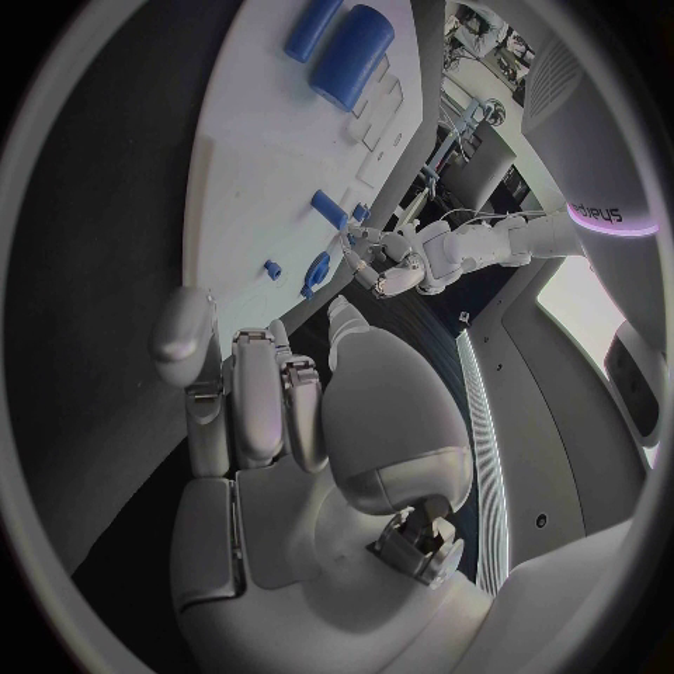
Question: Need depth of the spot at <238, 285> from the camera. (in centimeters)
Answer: approx. 15 cm

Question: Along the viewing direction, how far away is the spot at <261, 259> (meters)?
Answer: approx. 0.16 m

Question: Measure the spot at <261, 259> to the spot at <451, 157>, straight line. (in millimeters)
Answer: approx. 1687 mm

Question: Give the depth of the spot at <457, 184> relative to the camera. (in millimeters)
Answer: approx. 1085 mm

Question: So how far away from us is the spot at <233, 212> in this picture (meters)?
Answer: approx. 0.10 m

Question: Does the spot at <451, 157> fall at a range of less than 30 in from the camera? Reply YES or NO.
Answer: NO

